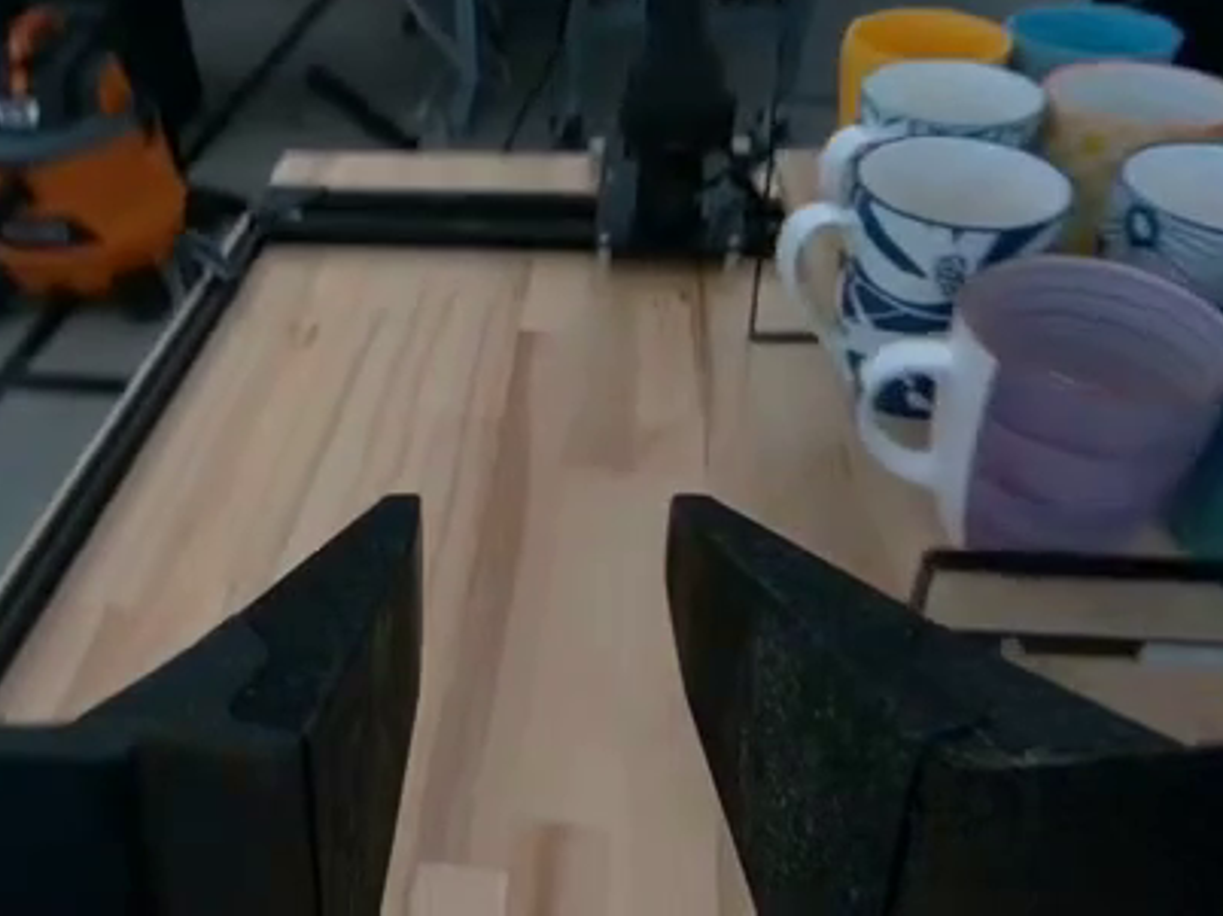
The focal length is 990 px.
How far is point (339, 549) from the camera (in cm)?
9.0
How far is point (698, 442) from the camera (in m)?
0.668
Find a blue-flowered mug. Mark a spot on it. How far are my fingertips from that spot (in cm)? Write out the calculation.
Where the fingertips would meet: pixel (564, 552), depth: about 11.0 cm
Blue-flowered mug: pixel (968, 98), depth: about 47.2 cm
Ahead = object depth - fingertip depth = 47.2 - 11.0 = 36.2 cm
Right of the fingertips: about 22.9 cm
Down from the fingertips: about -15.4 cm
Straight-line distance = sqrt(ahead^2 + right^2 + down^2) = sqrt(36.2^2 + 22.9^2 + (-15.4)^2) = 45.5 cm
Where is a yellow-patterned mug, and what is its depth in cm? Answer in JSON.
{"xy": [1124, 104], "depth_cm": 45.9}
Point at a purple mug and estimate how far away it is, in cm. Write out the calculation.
Pixel: (1084, 366)
Edge pixels: (939, 509), (1173, 283)
Apparent size = sqrt((1173 - 939)^2 + (509 - 283)^2) = 325 px
Physical size: about 11.4 cm
Distance from the camera = focal length * physical size / apparent size = 990 * 11.4 / 325 = 34.7 cm
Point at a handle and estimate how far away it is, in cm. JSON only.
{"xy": [914, 354], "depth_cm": 35.3}
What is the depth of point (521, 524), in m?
0.620
